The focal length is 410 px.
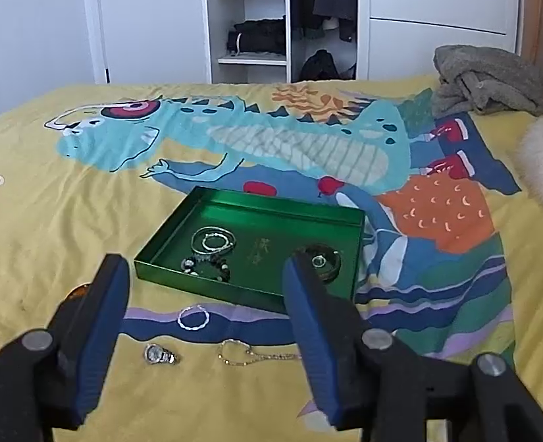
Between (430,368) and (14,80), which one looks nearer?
(430,368)

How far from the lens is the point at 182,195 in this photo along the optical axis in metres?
0.736

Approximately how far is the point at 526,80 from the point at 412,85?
0.487 meters

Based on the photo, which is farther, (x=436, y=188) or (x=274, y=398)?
(x=436, y=188)

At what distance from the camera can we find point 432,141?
87.7 cm

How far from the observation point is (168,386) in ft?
1.371

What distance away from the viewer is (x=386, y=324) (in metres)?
0.477

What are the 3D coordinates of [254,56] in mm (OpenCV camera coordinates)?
(-71, -800, 1870)

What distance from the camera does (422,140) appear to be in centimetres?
90.8

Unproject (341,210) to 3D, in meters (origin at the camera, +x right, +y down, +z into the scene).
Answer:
(0.116, -0.015, 0.662)

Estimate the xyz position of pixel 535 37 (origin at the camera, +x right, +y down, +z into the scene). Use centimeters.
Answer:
(99.3, -59.4, 112.4)

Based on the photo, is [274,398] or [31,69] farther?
[31,69]

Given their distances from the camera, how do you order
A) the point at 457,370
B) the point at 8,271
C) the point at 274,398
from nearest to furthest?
the point at 457,370 < the point at 274,398 < the point at 8,271

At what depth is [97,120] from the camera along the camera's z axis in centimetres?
108.7

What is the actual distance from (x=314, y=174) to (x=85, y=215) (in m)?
0.441

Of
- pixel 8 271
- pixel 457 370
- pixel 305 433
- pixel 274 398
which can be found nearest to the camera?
pixel 457 370

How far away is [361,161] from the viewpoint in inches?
33.58

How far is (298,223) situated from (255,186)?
0.137 meters

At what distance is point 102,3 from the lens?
2302mm

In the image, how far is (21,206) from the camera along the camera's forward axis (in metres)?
0.686

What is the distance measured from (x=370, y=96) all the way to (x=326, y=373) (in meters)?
1.291

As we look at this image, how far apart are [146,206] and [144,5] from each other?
2.145 meters

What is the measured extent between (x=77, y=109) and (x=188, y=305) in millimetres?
979
